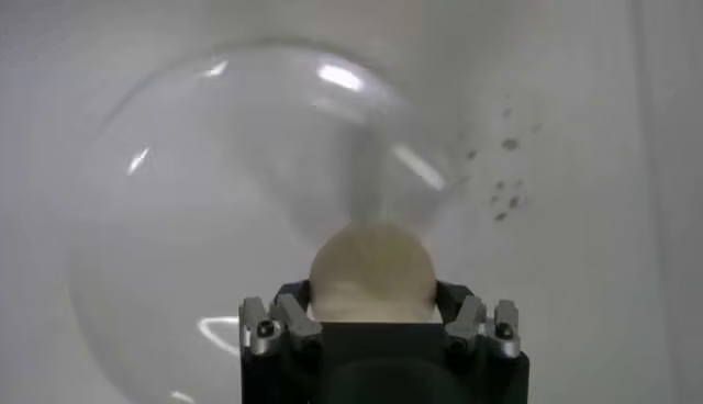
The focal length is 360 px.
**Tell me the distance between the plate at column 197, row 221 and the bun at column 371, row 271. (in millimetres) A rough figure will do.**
173 millimetres

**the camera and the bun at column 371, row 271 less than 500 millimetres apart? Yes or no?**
Yes

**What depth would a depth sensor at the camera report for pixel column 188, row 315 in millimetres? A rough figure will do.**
299 millimetres

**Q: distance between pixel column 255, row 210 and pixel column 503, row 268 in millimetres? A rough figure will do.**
234 millimetres

